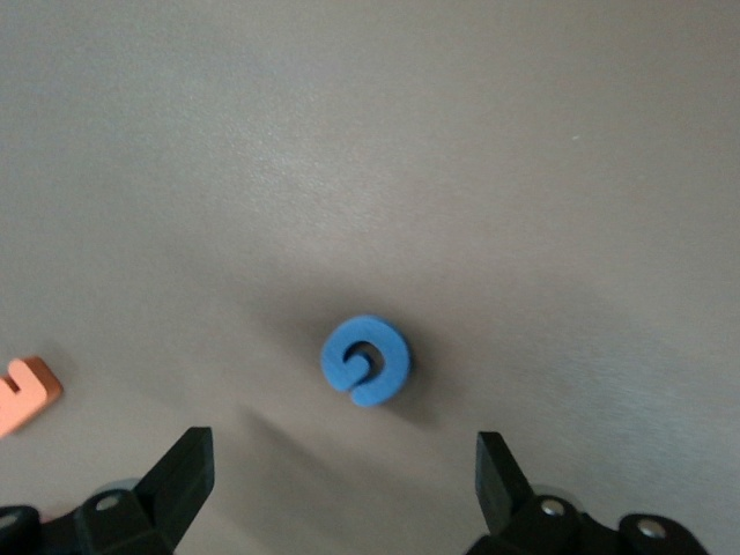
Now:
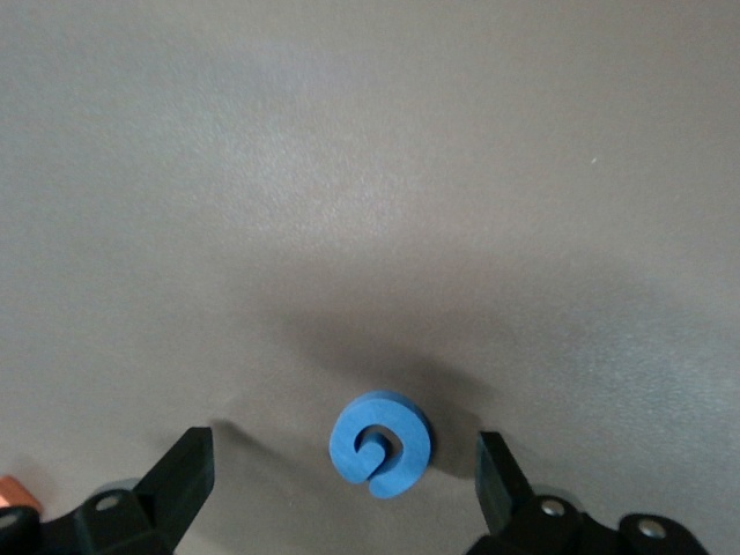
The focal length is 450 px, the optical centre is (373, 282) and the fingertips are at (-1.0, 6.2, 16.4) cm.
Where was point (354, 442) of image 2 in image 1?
[343, 355]
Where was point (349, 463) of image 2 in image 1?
[337, 371]
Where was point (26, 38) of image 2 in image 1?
out of view
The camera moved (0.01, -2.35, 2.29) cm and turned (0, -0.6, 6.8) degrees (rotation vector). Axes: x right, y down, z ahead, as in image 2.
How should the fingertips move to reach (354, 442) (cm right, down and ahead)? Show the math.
In image 1: (343, 355)
Lens distortion: small
Without the rotation = (343, 355) rotated by (0, 0.6, -6.8) degrees = (357, 358)
Shift in y = 358 − 442 = -84 px
Pixels from centre = 358 − 282 = 76 px
Depth = (focal length × move down − pixels from centre × move ahead) / shift = (450 × (-2.35) − 76 × 2.29) / (-84) = (-1057.5 − 174.04) / (-84) = -1231.54 / (-84) = 14.7 cm
Right of the camera = (x − centre x) × depth / focal length = (354 − 373) × 14.7 / 450 = -0.6 cm
Down from the camera = (y − centre y) × depth / focal length = (442 − 282) × 14.7 / 450 = 5.2 cm
Offset = (right, down, depth) − fingertips = (-0.6, 5.2, 14.7) − (-1.0, 6.2, 16.4) = (0.4, -1.0, -1.7) cm
Would closing now pinch that exact spot? maybe
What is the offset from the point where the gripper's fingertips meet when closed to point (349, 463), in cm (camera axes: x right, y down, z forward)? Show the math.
In image 1: (337, 371)
Lens distortion: small
Without the rotation = (337, 371) rotated by (0, 0.6, -6.8) degrees = (353, 374)
Shift in y = 374 − 463 = -89 px
Pixels from centre = 374 − 282 = 92 px
Depth = (focal length × move down − pixels from centre × move ahead) / shift = (450 × (-2.35) − 92 × 2.29) / (-89) = (-1057.5 − 210.68) / (-89) = -1268.18 / (-89) = 14.2 cm
Right of the camera = (x − centre x) × depth / focal length = (349 − 373) × 14.2 / 450 = -0.8 cm
Down from the camera = (y − centre y) × depth / focal length = (463 − 282) × 14.2 / 450 = 5.7 cm
Offset = (right, down, depth) − fingertips = (-0.8, 5.7, 14.2) − (-1.0, 6.2, 16.4) = (0.2, -0.5, -2.2) cm
Would closing now pinch that exact spot? yes
